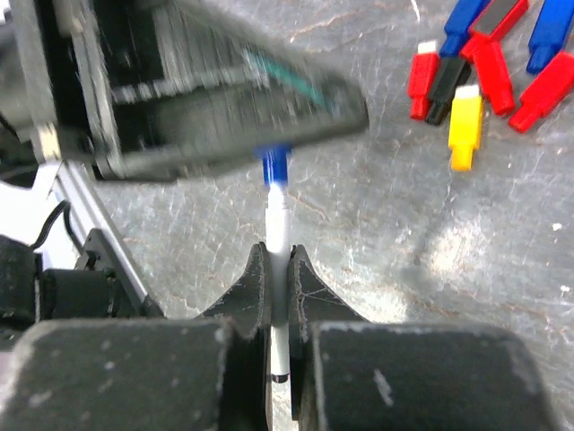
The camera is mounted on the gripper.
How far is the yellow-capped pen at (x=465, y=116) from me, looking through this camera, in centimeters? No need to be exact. 17
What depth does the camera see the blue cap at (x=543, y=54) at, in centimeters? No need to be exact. 15
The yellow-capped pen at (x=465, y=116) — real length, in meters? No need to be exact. 0.04
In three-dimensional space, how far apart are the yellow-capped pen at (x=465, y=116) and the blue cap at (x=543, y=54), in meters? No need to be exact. 0.04
